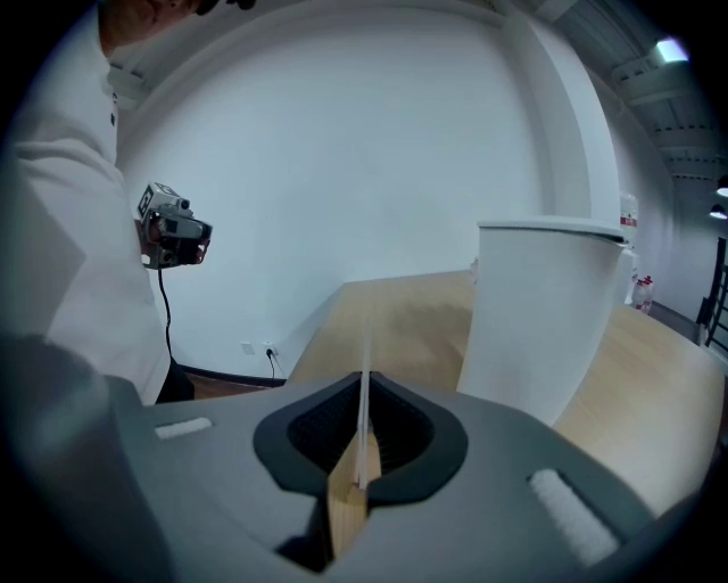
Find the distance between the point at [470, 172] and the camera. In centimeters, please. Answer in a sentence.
Along the camera's viewing axis, the point at [470, 172] is 60.9 centimeters out.
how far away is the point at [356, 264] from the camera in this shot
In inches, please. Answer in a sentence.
The point at [356, 264] is at a depth of 31.4 inches.
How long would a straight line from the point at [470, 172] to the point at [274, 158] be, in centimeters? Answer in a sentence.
The estimated distance from the point at [274, 158] to the point at [470, 172] is 90.7 centimeters.
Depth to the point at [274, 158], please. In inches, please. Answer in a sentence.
Seen from the camera, the point at [274, 158] lies at a depth of 25.6 inches.
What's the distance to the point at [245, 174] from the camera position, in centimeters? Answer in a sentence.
In camera coordinates, the point at [245, 174] has a depth of 67.8 centimeters.
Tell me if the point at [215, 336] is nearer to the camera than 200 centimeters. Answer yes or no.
yes
